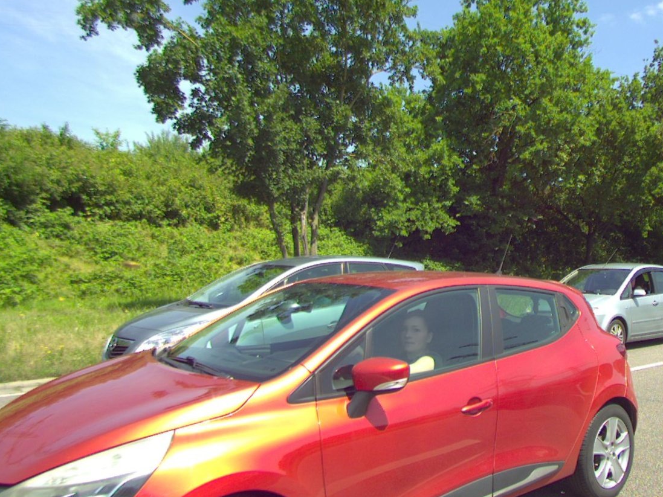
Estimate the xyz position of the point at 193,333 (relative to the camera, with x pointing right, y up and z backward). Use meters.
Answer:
(-0.81, -0.49, -3.72)

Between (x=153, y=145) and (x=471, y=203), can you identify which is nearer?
(x=471, y=203)

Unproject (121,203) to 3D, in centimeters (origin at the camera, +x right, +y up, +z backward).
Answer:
(-711, 150, -2191)

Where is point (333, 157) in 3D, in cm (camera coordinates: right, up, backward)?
(7, 193, -1336)

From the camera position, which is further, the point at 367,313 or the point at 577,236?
the point at 577,236

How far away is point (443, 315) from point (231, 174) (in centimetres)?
956

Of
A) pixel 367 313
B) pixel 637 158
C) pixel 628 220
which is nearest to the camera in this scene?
pixel 367 313

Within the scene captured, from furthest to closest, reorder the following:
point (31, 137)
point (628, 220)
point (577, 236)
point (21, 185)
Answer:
point (628, 220)
point (577, 236)
point (31, 137)
point (21, 185)

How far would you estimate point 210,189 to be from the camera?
2379cm

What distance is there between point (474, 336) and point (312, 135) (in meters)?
9.19

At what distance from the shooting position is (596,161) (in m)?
30.6

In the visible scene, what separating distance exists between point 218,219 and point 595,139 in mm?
15940

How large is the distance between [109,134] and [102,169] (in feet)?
11.9

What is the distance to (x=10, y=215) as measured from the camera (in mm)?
19142

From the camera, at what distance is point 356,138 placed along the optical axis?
14201mm

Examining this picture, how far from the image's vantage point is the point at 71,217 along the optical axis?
20267 millimetres

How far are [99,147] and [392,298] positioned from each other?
24.9 m

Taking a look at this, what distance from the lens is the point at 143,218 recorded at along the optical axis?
22626 millimetres

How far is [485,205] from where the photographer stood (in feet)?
87.2

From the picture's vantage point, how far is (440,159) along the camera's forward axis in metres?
24.1

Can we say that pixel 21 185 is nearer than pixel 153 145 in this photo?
Yes

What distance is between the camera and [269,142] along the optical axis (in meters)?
11.9

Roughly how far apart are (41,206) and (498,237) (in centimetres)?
1832
